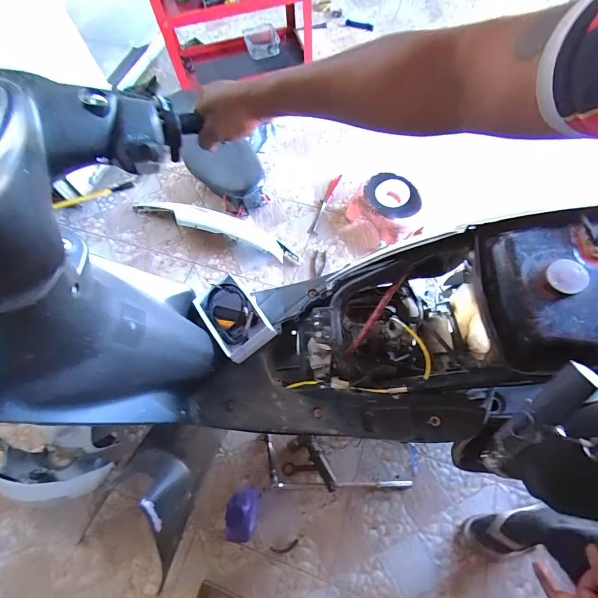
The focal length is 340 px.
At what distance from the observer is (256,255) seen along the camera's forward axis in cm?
141.1

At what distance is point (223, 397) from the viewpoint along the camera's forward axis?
946mm

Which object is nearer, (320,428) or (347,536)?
(320,428)

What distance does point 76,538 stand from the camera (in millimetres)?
1043

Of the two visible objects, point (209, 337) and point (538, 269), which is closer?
point (538, 269)

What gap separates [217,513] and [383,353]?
74.3cm

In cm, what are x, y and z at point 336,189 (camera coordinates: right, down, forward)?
(17.5, -51.4, 161.6)

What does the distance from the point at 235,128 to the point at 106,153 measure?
0.518 feet

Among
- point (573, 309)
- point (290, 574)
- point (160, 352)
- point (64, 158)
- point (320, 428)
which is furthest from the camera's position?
point (290, 574)

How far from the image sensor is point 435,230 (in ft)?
4.389

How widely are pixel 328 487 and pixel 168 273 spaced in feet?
3.239

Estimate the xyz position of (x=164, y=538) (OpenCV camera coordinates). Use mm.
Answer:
(-376, 668, 961)

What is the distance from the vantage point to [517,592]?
953 millimetres

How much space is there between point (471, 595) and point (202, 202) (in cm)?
165.5

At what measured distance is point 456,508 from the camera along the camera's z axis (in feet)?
3.411

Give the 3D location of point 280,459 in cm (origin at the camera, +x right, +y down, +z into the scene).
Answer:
(-5.9, 50.9, 109.1)

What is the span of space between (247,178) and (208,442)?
109.6 cm

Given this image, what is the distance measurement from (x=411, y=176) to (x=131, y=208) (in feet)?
4.152

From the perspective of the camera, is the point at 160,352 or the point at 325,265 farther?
the point at 325,265

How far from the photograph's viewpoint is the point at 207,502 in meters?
1.066

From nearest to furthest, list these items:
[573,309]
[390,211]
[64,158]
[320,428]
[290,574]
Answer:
[64,158], [573,309], [320,428], [290,574], [390,211]

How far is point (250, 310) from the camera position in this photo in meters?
0.969

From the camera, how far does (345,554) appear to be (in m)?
1.005
